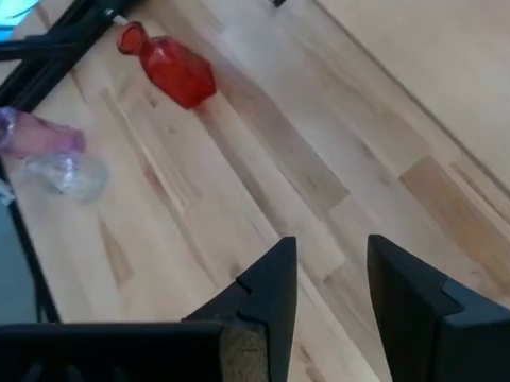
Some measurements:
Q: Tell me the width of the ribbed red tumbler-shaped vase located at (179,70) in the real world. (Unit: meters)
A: 0.053 meters
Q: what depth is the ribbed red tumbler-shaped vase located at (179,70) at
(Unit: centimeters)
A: 39.0 centimeters
